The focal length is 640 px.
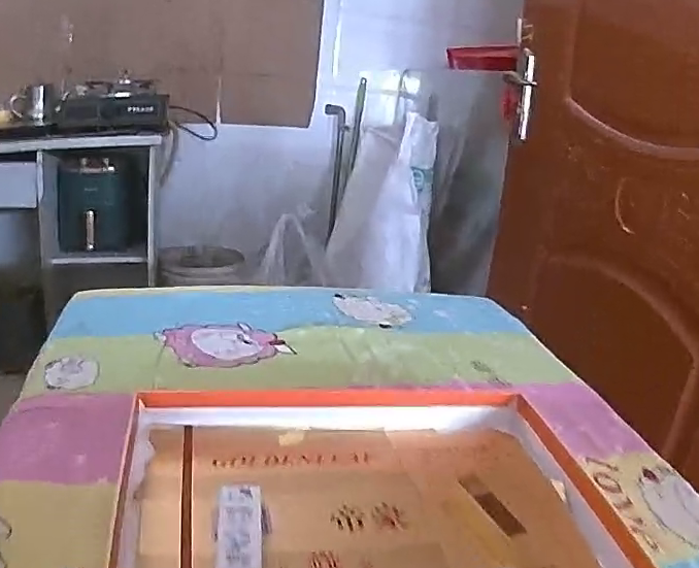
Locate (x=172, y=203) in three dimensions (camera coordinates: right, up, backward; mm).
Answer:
(-604, 293, -2134)

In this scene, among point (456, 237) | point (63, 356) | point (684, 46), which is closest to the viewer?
point (63, 356)

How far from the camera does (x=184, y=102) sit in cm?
211.5

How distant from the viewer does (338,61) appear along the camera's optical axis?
2209 millimetres

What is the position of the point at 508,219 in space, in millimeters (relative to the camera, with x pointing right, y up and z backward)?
(321, 138, -1254)

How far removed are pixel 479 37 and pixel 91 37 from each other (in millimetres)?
1411

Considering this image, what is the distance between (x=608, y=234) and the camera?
94.9 cm

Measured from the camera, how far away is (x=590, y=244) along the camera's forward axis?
998 millimetres

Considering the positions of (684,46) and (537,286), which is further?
(537,286)

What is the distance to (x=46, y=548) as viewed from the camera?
301 millimetres

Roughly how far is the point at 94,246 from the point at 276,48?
948 mm

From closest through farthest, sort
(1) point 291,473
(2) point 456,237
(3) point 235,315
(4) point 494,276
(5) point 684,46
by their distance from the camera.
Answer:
1. (1) point 291,473
2. (3) point 235,315
3. (5) point 684,46
4. (4) point 494,276
5. (2) point 456,237

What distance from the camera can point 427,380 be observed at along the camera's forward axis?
57.3 centimetres

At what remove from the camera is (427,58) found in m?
2.28

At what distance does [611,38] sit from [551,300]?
0.48 meters

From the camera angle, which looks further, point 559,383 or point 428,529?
point 559,383

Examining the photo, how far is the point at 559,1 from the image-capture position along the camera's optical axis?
1046 mm

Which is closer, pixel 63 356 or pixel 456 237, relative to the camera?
pixel 63 356

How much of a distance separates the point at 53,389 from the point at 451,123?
1.75 metres

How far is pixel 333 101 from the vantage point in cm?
224.9

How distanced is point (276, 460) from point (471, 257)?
1475 mm

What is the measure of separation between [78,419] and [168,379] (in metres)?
0.10

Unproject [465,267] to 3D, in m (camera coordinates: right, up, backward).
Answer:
(0.337, 0.054, -1.834)
